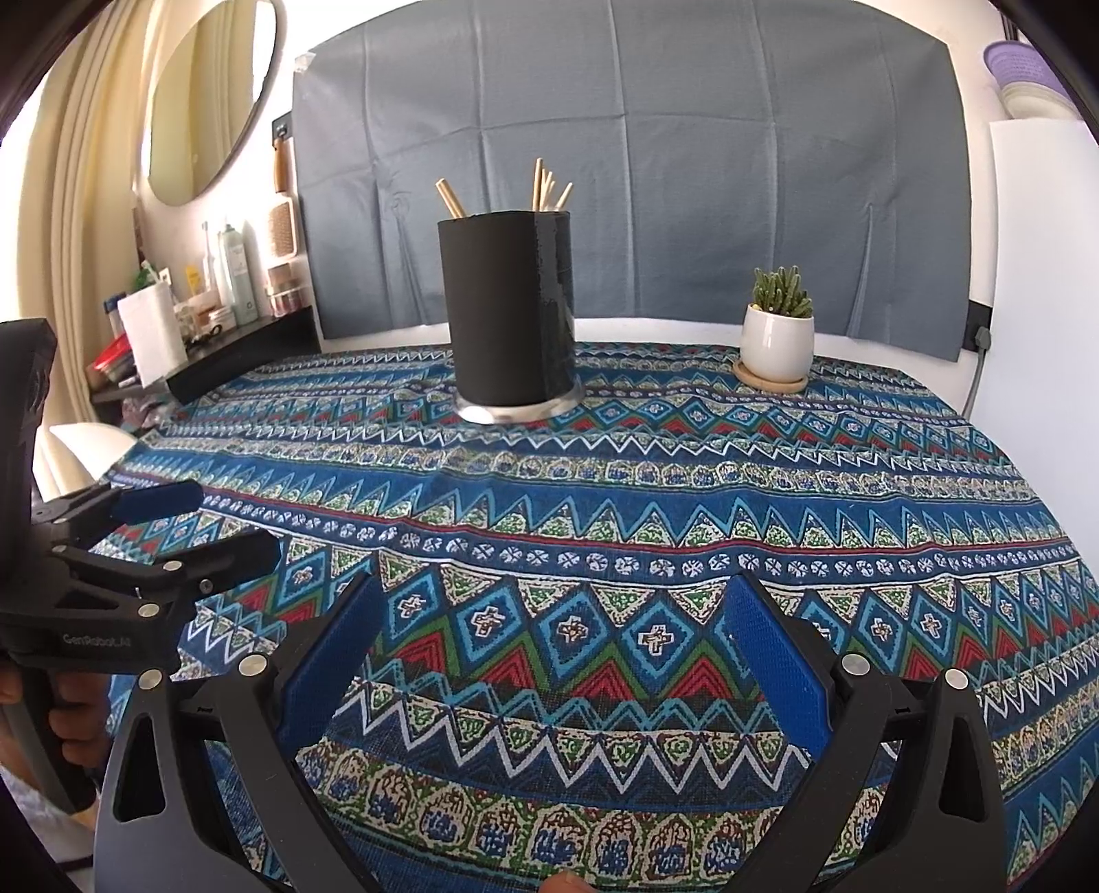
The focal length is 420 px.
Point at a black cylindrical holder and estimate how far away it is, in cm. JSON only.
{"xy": [505, 262], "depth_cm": 27.6}
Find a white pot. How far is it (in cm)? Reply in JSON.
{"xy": [776, 345], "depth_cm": 34.8}
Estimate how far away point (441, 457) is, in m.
0.292
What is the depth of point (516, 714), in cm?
13.2
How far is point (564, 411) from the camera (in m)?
0.344
